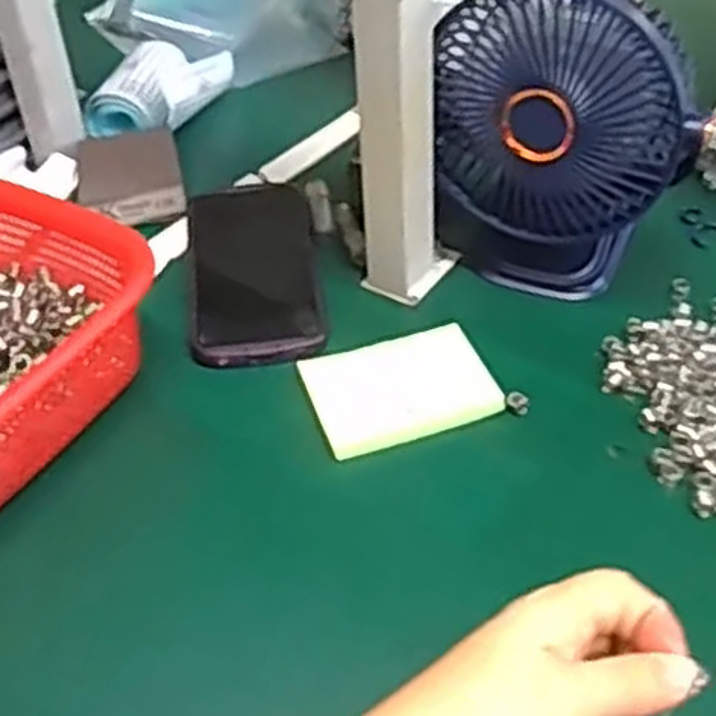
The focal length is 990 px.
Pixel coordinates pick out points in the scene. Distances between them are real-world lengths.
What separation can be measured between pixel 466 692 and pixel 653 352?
0.301 m

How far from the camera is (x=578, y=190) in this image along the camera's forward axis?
551mm

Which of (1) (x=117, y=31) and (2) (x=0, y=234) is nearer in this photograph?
(2) (x=0, y=234)

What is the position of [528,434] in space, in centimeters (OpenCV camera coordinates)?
(9.0, 4.0, 52.1)

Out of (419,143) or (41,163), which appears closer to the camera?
(419,143)

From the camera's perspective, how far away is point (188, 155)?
86.1 cm

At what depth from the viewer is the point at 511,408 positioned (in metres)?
0.525

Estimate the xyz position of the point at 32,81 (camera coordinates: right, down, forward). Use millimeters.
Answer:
(-227, -193, 694)

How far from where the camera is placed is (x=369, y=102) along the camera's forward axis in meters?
0.522

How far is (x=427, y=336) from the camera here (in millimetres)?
562

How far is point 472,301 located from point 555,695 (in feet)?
1.100

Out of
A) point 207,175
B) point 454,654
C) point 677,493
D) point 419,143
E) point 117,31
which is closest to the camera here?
point 454,654

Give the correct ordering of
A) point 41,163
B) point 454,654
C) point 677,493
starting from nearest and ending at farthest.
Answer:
point 454,654, point 677,493, point 41,163

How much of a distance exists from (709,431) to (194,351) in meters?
0.284

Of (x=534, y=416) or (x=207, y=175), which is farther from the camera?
(x=207, y=175)

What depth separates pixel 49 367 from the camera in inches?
18.32

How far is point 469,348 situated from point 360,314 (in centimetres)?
7.6

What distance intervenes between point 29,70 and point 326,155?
0.213 meters

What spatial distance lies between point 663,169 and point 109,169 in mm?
392

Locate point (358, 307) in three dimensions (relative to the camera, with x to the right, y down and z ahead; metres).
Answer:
(0.001, -0.031, 0.595)

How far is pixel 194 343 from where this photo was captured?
1.879 ft

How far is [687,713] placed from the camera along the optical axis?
0.396 metres

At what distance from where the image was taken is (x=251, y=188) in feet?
2.306
